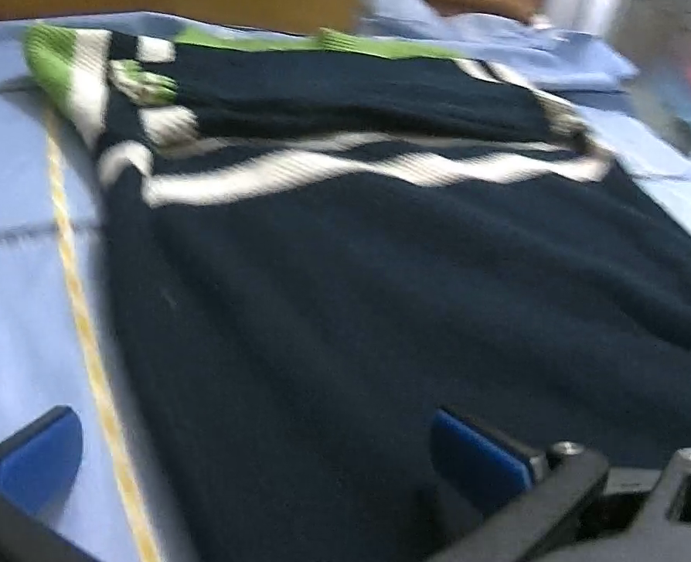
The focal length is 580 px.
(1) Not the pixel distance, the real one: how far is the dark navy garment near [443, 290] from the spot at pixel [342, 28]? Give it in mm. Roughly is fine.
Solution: 385
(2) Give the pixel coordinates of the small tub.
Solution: not visible
